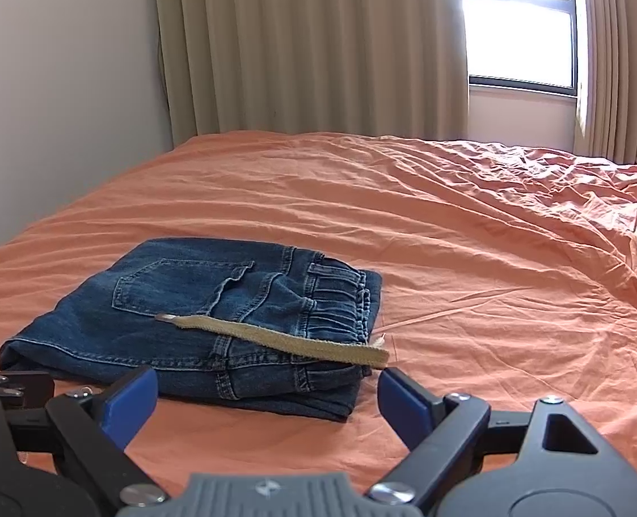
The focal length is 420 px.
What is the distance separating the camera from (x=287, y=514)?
5.1 cm

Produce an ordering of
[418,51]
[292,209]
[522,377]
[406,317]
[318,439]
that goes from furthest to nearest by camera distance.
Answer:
[418,51] > [292,209] > [406,317] > [522,377] > [318,439]

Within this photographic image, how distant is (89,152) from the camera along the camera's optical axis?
1.413 m

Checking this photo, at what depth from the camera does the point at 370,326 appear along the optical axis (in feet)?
1.333

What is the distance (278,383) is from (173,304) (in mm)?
147

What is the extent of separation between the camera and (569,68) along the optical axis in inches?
66.96

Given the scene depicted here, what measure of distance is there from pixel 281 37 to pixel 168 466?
5.909 feet

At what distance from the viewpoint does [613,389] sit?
32.0 centimetres

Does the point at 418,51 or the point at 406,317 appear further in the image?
the point at 418,51

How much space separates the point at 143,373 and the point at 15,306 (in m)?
0.448

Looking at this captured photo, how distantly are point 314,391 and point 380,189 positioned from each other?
0.481 meters

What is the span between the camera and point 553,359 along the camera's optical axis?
0.369m

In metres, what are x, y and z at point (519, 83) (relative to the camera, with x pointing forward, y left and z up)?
(1.734, -0.967, 0.822)

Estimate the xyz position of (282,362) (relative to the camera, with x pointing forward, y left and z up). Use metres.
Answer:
(0.327, 0.027, -0.081)

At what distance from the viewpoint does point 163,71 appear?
1.860m

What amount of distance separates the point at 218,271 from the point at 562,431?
1.396 ft

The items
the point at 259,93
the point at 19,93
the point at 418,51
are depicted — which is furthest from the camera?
the point at 259,93

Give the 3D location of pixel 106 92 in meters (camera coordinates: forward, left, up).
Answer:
(1.466, 0.832, 0.677)

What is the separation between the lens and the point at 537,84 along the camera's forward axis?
172.5 cm

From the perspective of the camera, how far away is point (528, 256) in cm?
55.7

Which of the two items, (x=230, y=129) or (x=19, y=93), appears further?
(x=230, y=129)

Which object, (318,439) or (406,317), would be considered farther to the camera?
(406,317)

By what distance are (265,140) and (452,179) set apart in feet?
1.927
